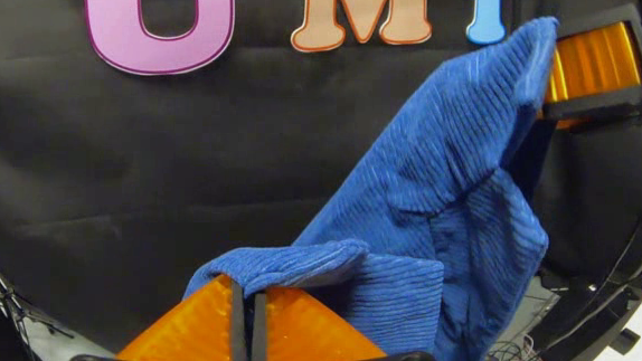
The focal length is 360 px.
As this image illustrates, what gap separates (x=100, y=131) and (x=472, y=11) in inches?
32.94

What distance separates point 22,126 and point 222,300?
57.6cm

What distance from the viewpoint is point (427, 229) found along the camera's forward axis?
17.8cm

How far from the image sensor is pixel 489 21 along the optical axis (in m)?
0.70

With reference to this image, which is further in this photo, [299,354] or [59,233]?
[59,233]

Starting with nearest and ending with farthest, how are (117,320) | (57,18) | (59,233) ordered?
1. (57,18)
2. (59,233)
3. (117,320)

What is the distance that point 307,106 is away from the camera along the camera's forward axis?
2.122 feet

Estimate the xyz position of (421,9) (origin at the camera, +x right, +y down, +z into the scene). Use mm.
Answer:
(224, -379, 637)

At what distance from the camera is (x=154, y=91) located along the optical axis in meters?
0.53

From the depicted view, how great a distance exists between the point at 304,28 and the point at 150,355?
0.60 meters

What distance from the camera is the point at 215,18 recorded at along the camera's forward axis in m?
0.52

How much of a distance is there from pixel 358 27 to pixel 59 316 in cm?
94.0

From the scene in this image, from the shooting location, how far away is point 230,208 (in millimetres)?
666

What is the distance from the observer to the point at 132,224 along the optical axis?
23.34 inches

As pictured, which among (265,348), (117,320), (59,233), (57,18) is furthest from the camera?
(117,320)

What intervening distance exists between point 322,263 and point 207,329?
52 mm

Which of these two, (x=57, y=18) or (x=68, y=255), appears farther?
(x=68, y=255)

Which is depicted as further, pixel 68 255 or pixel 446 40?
pixel 446 40

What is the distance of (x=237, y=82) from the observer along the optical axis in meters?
0.58

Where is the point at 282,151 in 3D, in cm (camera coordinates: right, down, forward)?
(-7.2, -6.1, 66.3)

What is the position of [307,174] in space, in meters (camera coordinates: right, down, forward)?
(-0.027, -0.012, 0.705)

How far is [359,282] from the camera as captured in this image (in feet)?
0.52

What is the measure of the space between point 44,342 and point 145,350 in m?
1.18
